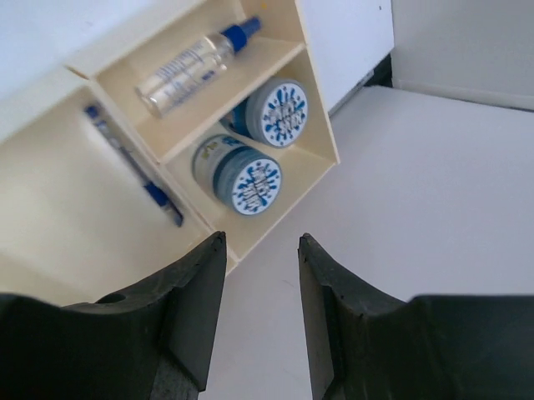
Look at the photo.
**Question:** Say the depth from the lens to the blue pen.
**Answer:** 10.1 inches

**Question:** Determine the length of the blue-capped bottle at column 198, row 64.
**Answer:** 5.1 inches

